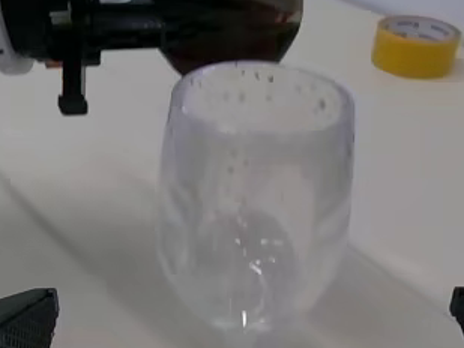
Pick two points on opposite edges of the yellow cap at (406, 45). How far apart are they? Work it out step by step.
Actual size ≈ 8.5 cm
Edge pixels: (376, 41), (456, 54)
Size in pixels = sqrt((456 - 376)^2 + (54 - 41)^2) = 81 px
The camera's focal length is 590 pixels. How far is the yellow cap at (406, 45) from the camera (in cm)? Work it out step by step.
Depth = focal length * actual size / size in pixels = 590 * 8.5 / 81 = 61.9 cm
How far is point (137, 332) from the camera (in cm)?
34.4
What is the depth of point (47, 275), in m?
0.382
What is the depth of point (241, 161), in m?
0.186
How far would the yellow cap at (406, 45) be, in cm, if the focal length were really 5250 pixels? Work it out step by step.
Depth = focal length * actual size / size in pixels = 5250 * 8.5 / 81 = 550.9 cm
